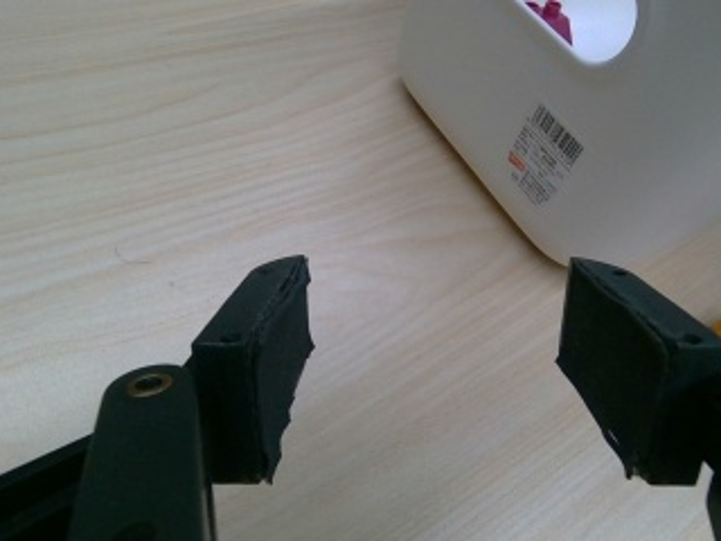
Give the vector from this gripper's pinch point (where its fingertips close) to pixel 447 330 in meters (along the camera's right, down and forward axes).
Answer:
(0.017, 0.016, 0.082)

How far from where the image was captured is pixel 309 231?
211 mm

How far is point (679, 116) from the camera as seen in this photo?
140 millimetres

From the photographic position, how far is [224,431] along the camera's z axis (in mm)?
75

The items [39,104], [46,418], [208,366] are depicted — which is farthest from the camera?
[39,104]

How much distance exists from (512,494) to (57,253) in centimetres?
18.6

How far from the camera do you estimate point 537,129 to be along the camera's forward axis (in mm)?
180

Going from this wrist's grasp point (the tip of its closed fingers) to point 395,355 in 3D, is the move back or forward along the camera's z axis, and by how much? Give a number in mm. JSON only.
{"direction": "forward", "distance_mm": 74}

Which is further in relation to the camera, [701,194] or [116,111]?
[116,111]

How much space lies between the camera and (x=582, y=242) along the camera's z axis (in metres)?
0.192

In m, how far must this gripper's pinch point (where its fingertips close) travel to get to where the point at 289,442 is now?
0.083

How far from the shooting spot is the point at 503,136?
198 millimetres

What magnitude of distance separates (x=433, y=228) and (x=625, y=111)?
0.307 ft

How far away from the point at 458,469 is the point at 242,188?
0.144m

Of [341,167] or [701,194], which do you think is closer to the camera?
[701,194]

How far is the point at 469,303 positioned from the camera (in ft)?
0.666

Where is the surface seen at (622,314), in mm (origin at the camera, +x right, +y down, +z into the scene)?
(45, 7, 79)

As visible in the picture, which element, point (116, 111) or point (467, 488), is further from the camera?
point (116, 111)

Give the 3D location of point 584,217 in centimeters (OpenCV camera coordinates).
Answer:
(8.6, -2.0, 18.2)

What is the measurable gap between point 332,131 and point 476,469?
0.548ft

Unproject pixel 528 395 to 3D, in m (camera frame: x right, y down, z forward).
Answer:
(0.065, 0.048, 0.184)

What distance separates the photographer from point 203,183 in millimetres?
216

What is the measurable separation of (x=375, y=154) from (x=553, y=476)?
16.1 centimetres

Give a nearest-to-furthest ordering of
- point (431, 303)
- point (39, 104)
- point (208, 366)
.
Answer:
point (208, 366), point (431, 303), point (39, 104)

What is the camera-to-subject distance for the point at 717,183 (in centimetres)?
17.2

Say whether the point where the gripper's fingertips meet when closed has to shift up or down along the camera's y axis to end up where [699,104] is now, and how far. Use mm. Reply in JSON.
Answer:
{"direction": "up", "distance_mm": 56}

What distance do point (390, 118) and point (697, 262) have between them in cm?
17.4
